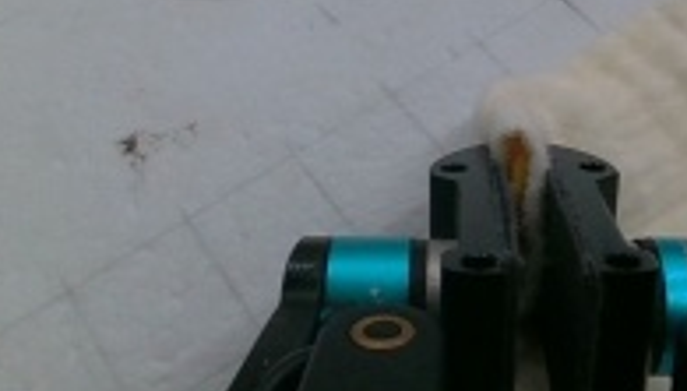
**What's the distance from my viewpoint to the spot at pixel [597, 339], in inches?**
3.0 in.

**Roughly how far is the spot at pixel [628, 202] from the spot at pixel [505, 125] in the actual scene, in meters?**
0.021 m.

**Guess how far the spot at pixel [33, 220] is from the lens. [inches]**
4.8 in.

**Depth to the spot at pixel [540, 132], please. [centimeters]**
10.6 cm.

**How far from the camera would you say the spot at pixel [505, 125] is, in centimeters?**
11.0 cm.

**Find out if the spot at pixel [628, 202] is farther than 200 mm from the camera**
No.

